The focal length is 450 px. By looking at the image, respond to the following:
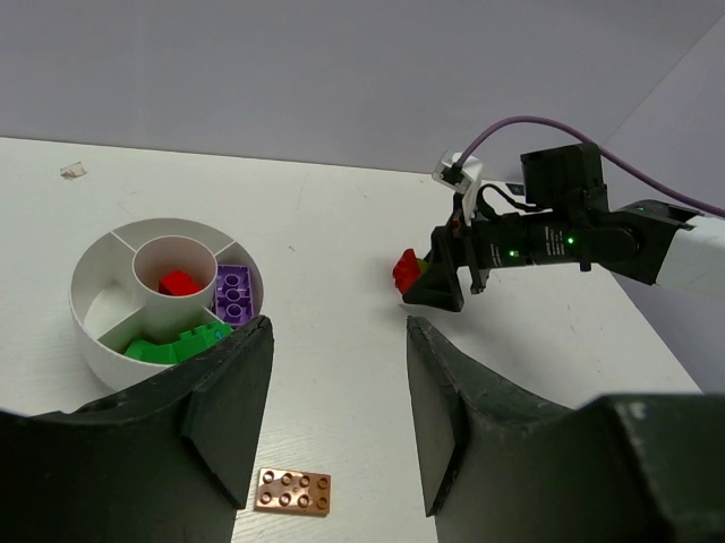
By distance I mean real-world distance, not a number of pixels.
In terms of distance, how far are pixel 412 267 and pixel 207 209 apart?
264 millimetres

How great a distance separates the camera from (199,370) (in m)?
0.094

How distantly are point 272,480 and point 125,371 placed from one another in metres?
0.153

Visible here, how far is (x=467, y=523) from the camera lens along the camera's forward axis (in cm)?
7.4

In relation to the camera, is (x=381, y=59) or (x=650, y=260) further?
(x=381, y=59)

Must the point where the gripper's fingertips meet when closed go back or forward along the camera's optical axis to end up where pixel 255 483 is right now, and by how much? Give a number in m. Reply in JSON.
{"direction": "forward", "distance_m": 0.225}

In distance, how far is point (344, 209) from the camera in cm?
64.2

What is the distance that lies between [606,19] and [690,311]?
48.5 cm

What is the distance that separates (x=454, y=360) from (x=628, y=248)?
0.355 metres

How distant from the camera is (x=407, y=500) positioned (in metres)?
0.416

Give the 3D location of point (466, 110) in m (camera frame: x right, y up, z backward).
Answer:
(0.175, 0.258, -0.690)

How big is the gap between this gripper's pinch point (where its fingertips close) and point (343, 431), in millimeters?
318

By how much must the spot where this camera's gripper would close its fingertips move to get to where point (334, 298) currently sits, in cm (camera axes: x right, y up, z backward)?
(-1.8, -1.0, -38.6)

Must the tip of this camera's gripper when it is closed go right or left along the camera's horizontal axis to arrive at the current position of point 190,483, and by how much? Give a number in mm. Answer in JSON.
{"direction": "left", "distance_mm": 23}

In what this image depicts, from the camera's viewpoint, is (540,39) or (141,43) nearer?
(141,43)

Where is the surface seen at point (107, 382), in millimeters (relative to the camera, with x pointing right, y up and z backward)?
(-199, -87, -356)

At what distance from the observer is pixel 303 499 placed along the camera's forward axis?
37.7cm

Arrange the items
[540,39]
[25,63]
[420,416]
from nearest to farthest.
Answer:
[420,416] < [25,63] < [540,39]

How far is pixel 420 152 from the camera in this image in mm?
731

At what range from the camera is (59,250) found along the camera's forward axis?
1.464 feet

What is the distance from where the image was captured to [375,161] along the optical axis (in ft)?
2.360

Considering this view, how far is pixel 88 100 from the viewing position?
0.505m

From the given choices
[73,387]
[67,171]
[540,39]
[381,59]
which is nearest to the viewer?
[73,387]

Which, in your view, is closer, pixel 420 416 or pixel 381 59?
pixel 420 416

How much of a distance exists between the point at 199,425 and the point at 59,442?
1.47 inches

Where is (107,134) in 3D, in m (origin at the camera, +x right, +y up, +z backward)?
(-0.304, 0.175, -0.543)

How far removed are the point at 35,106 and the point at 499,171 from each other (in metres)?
0.718
